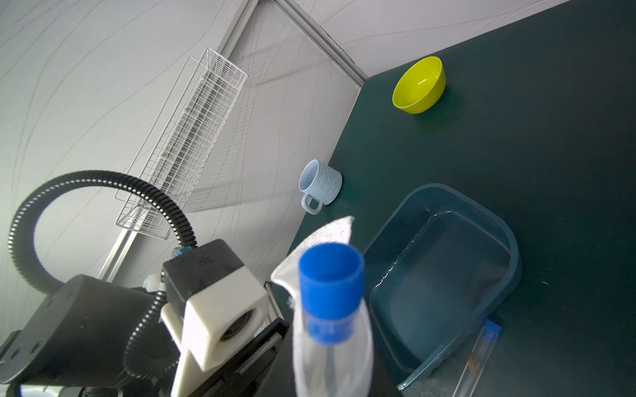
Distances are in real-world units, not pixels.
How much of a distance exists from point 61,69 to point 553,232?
0.88 m

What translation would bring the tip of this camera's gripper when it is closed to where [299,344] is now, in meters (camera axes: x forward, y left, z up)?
(-0.020, 0.013, 0.004)

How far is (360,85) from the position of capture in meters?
0.77

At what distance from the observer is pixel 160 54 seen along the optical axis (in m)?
0.52

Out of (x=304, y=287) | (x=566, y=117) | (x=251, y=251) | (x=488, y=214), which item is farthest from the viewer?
(x=251, y=251)

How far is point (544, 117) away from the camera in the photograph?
30.7 cm

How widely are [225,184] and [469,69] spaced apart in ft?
2.09

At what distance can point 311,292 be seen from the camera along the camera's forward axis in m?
0.06

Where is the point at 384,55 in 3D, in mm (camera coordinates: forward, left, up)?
(638, -173, 372)

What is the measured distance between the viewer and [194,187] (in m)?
0.59

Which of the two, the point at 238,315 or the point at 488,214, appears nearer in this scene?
the point at 238,315

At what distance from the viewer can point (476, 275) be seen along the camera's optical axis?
291mm

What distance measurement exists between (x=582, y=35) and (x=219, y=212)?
0.78 metres

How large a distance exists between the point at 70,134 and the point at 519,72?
0.87m

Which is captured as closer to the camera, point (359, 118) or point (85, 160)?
point (85, 160)

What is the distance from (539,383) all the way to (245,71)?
2.516 feet

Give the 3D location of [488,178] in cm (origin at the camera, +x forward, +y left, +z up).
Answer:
(33.2, -24.4, 2.1)

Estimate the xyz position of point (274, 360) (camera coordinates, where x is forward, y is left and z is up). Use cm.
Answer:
(7.2, 1.6, -5.0)

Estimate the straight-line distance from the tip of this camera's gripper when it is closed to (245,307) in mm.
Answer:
43

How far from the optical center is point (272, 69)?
0.65m

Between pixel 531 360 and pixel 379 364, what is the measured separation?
27.2cm

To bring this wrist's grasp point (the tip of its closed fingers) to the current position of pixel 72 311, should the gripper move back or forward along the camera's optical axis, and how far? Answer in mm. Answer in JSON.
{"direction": "forward", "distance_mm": 40}

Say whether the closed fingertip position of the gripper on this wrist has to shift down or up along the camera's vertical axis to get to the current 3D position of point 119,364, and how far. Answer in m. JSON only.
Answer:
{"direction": "down", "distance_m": 0.059}

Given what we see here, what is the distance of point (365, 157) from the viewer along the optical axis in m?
0.59

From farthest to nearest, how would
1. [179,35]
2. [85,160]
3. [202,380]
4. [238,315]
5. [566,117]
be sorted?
[179,35], [85,160], [566,117], [202,380], [238,315]

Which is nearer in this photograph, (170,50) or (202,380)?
(202,380)

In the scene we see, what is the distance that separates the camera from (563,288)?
231 mm
